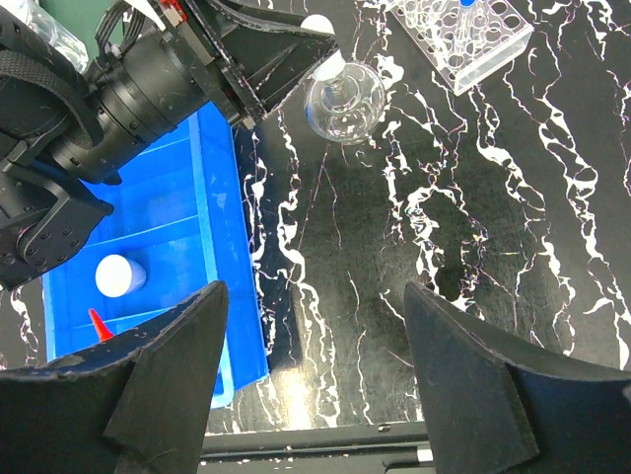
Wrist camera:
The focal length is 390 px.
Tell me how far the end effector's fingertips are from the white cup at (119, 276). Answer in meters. The gap is 0.34 meters.
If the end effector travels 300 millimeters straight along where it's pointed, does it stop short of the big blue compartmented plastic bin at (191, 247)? No.
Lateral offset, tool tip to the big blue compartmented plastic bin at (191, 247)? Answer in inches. Best guess: 6 inches to the left.
